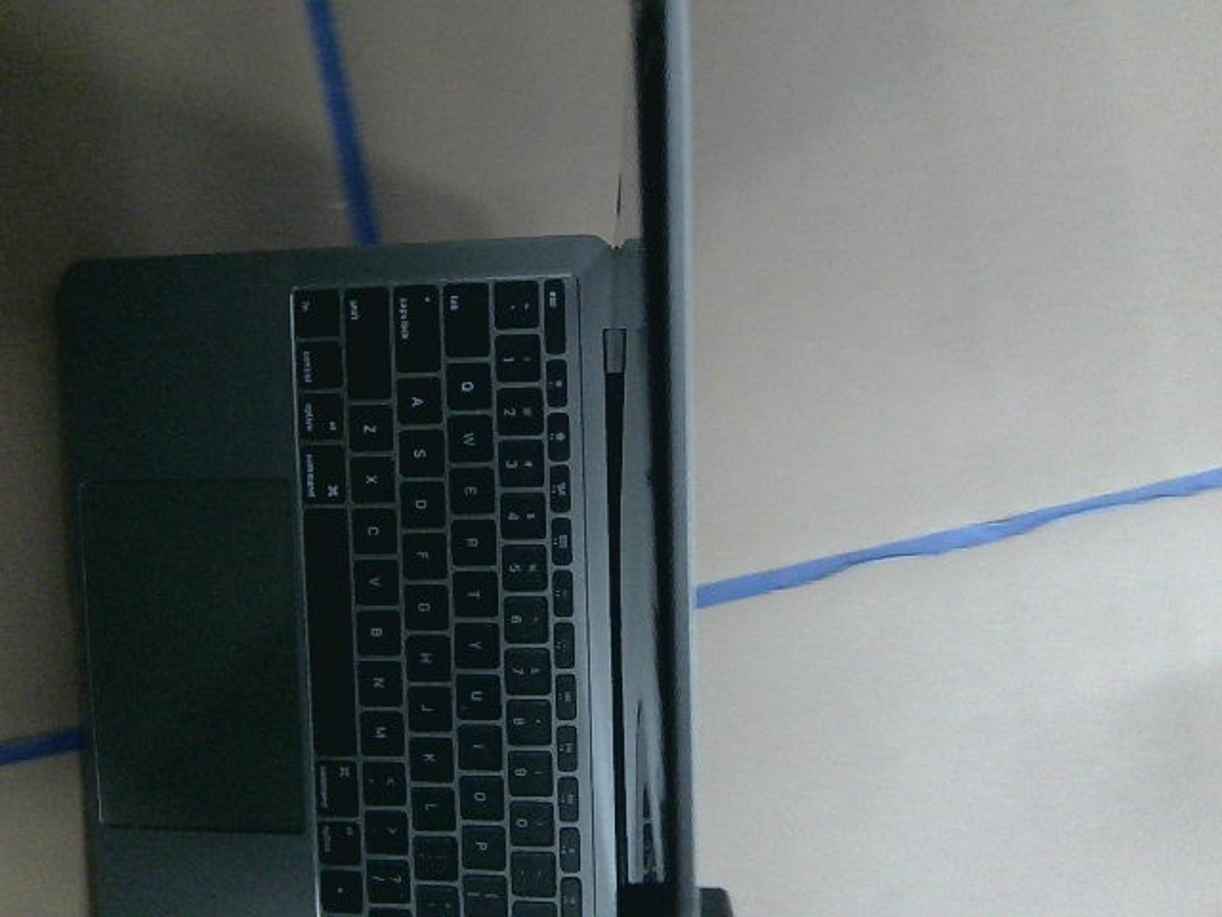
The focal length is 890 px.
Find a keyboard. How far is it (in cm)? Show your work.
Position in the image: (440, 425)
Edge pixels: (306, 602), (580, 595)
Span in pixels = sqrt((580 - 306)**2 + (602 - 595)**2) = 274 px
Physical span ~ 9.8 cm
Distance from the camera = focal length * physical span / span in pixels = 890 * 9.8 / 274 = 31.8 cm
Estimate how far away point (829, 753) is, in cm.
38.4
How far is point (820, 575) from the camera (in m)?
0.380
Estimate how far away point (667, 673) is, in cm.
9.8
